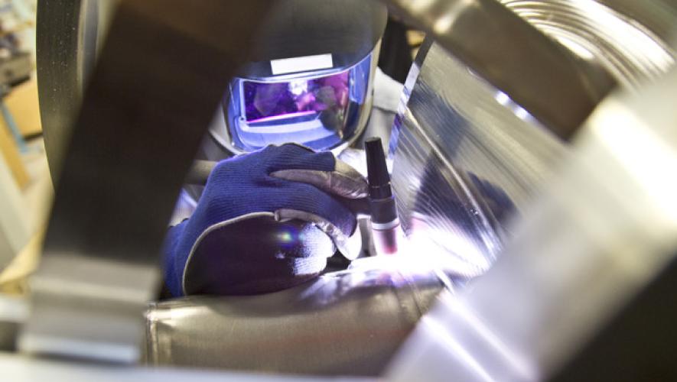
Prompt: how long is the white label on helmet seen at (301, 63) actually, not in the image
[A] 4 cm
[B] 16 cm
[C] 10 cm
[D] 6 cm
Response: D

Prompt: teleop here, will the blue glove seen at (266, 223) fit between the pads at 8.8 cm open?
[A] No
[B] Yes
Response: A

Prompt: How far back from the lens is the white label on helmet seen at (301, 63)?
[A] 52 cm
[B] 89 cm
[C] 153 cm
Response: B

Prompt: How far is the blue glove seen at (266, 223) to the white label on helmet seen at (301, 63)?
[A] 26 cm
[B] 47 cm
Response: A

Prompt: Find the depth of the blue glove seen at (266, 223).
[A] 69 cm
[B] 99 cm
Response: A

